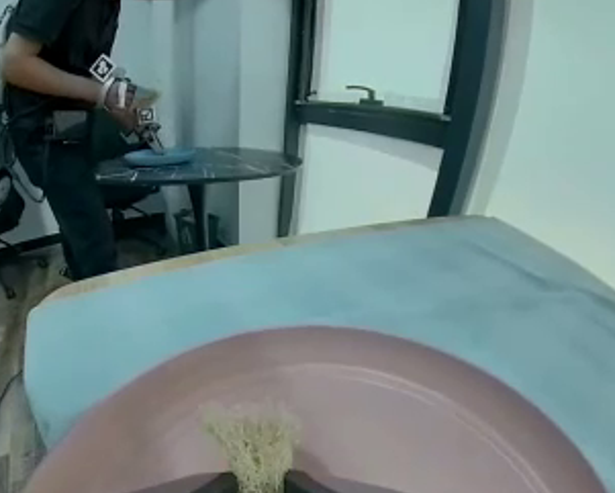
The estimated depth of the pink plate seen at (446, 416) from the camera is 15.2 cm.
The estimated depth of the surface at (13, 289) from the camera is 132.2 cm.
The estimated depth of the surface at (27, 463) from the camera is 55.8 cm.
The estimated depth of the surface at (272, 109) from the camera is 152.3 cm.
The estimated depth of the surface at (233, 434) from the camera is 9.7 cm.
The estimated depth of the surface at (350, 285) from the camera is 29.1 cm.
